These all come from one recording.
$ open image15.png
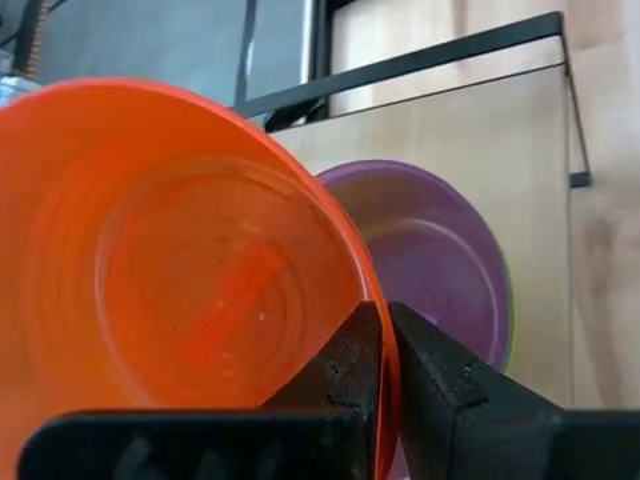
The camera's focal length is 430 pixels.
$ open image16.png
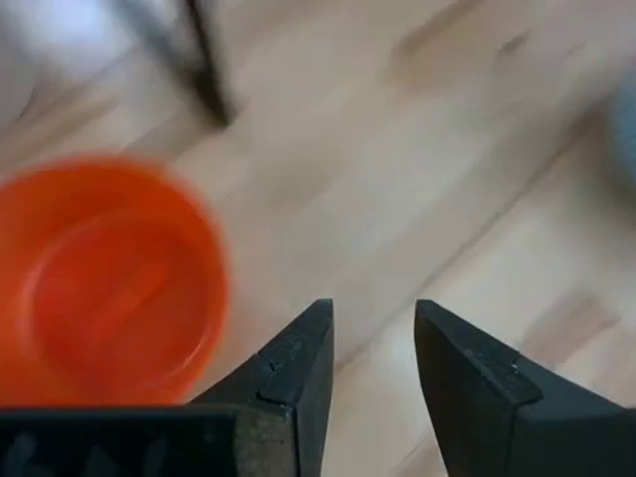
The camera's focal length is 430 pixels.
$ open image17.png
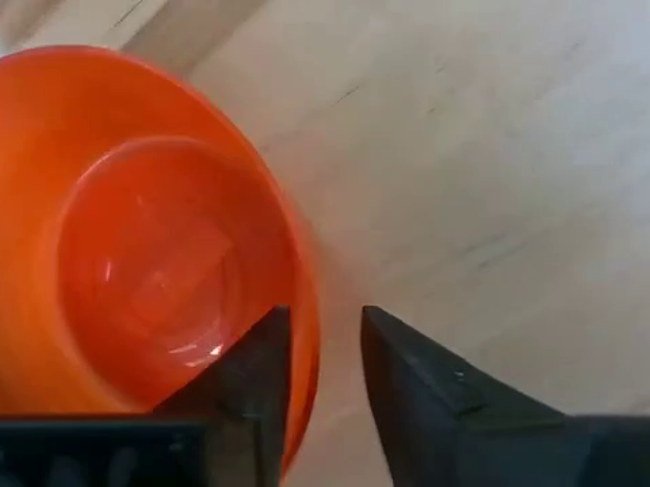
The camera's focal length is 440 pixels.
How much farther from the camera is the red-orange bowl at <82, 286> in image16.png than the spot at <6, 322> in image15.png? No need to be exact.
0.07 m
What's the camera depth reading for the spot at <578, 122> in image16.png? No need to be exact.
0.26 m
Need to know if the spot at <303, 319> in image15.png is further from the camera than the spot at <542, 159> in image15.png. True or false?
false
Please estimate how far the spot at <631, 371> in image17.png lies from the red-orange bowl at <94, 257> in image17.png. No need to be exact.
0.16 m
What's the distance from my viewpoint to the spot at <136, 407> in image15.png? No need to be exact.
0.15 m
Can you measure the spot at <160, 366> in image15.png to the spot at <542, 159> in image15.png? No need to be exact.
0.18 m
